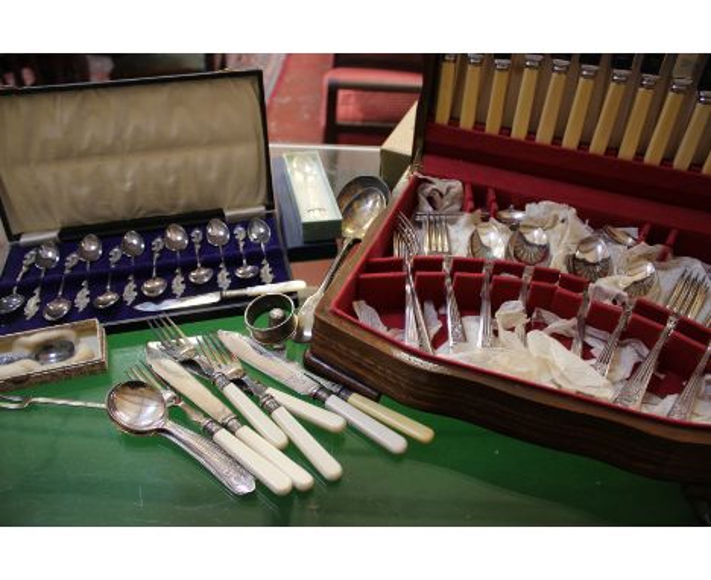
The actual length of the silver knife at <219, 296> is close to sixteen centimetres.
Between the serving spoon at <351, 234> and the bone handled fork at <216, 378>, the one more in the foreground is the bone handled fork.
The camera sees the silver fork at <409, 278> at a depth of seventy-three centimetres.
